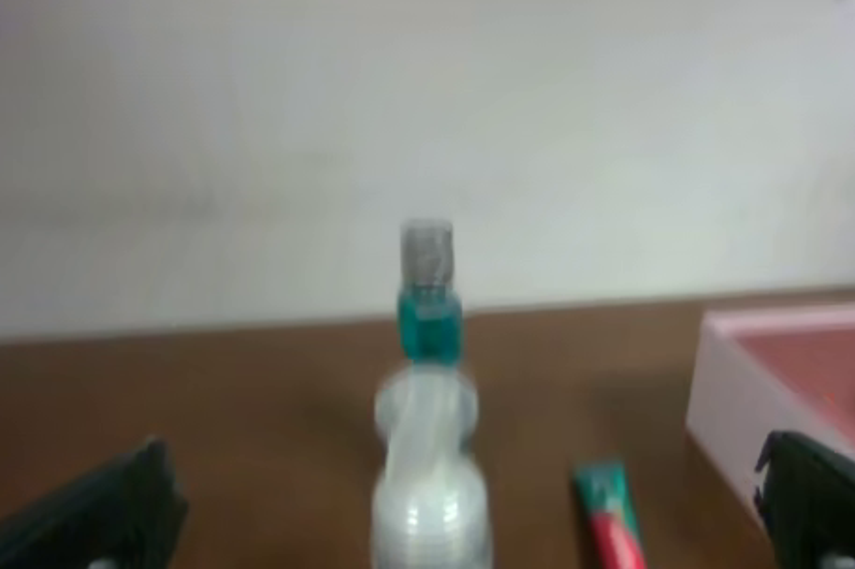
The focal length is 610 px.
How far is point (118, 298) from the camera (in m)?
0.608
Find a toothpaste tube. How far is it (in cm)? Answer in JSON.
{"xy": [601, 483], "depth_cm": 38.9}
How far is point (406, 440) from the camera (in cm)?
19.7
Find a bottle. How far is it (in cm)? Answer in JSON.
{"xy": [427, 306], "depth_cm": 35.1}
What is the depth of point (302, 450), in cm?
43.7
